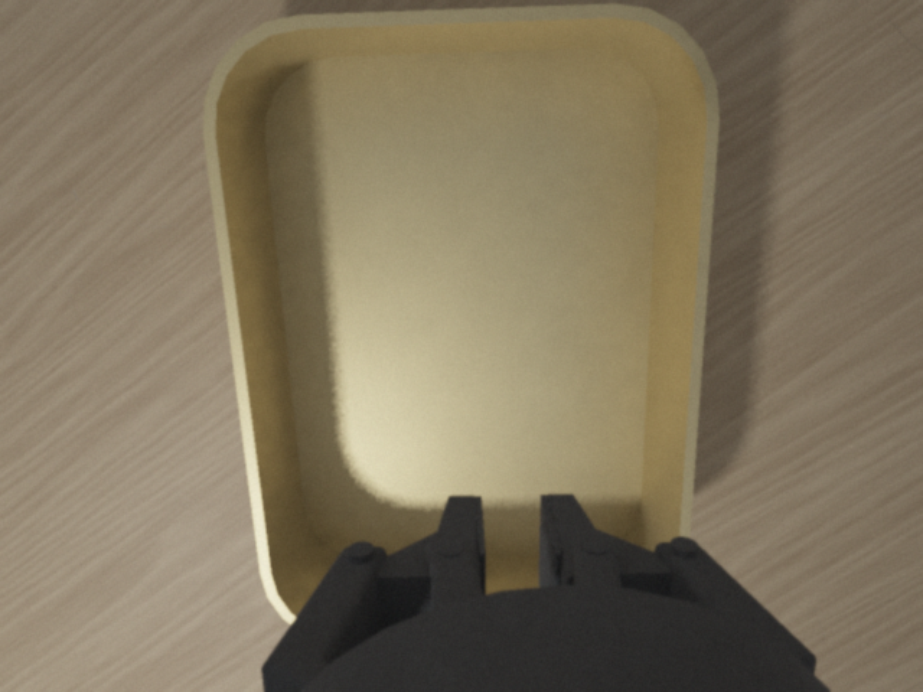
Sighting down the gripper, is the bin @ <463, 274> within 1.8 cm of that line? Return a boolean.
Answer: false
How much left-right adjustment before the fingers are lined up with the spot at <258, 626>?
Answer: The left-right offset of the spot at <258, 626> with respect to the end effector is 11.0 cm left.
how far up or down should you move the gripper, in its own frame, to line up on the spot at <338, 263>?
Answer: According to the wrist camera, the spot at <338, 263> sits relative to the claw's center line at 3.7 cm up.
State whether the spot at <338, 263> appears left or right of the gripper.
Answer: The side of the gripper that the spot at <338, 263> is on is the left.
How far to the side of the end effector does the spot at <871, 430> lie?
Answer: Seen from the wrist camera, the spot at <871, 430> is offset from the fingertips by 17.5 cm right.
